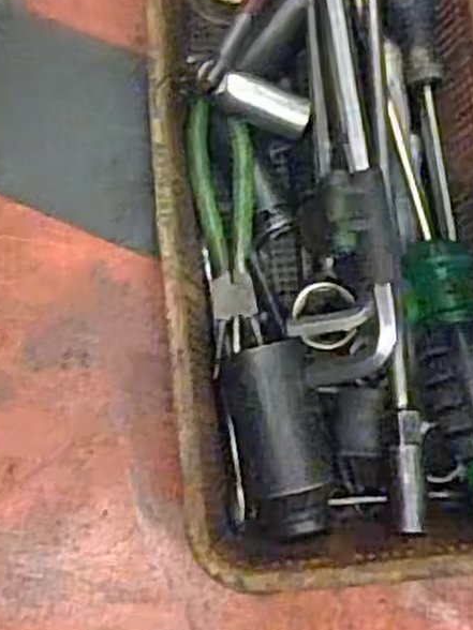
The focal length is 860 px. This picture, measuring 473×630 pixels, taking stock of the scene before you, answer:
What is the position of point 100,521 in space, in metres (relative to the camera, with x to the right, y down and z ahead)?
(-0.062, 0.093, 0.406)

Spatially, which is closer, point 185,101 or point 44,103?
point 185,101

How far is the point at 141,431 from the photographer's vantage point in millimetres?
413

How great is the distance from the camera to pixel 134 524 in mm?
406

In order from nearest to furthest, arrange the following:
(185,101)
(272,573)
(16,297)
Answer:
1. (272,573)
2. (185,101)
3. (16,297)

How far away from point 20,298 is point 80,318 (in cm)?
3.2

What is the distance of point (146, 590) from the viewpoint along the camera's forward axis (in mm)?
402

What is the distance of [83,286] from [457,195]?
18.5 centimetres

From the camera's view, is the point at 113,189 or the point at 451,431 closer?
the point at 451,431

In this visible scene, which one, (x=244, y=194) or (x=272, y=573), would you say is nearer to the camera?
(x=272, y=573)

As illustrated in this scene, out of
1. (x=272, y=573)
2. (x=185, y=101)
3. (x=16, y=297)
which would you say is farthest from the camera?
(x=16, y=297)

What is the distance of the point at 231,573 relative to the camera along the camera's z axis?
1.103 ft

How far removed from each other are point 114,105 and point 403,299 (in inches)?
7.38

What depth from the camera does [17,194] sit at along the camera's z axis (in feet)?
1.416

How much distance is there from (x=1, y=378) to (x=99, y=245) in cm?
7.9

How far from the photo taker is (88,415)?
41.4 cm

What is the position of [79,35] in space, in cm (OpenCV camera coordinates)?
(-8.4, -15.0, 44.7)

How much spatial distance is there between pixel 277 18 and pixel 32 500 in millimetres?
262

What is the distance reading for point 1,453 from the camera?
0.408 meters

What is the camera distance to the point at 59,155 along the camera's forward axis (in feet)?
1.442

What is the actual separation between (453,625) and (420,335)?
13.5 cm

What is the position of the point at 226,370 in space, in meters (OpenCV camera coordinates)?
(-0.004, 0.023, 0.376)

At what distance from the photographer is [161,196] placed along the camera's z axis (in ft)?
1.192
